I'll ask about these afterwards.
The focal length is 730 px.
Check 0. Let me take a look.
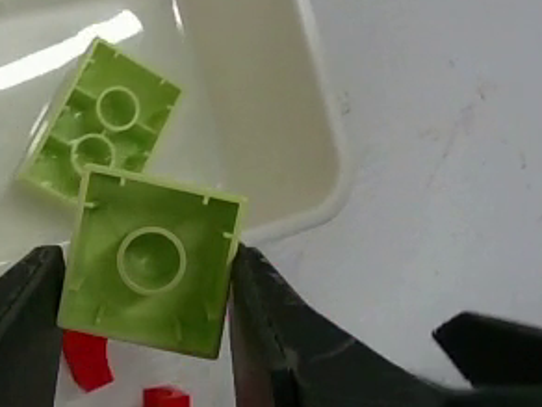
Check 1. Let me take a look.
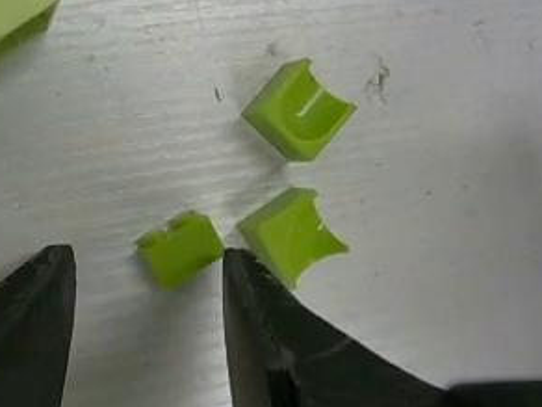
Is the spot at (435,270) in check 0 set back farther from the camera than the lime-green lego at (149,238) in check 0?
yep
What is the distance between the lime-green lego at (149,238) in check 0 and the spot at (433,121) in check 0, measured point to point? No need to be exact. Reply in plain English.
Straight-line distance, the lime-green lego at (149,238) in check 0 to the spot at (433,121) in check 0: 7 in.
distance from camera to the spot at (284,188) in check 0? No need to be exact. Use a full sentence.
The distance between the lens and the spot at (284,188) in check 0 is 9 in.
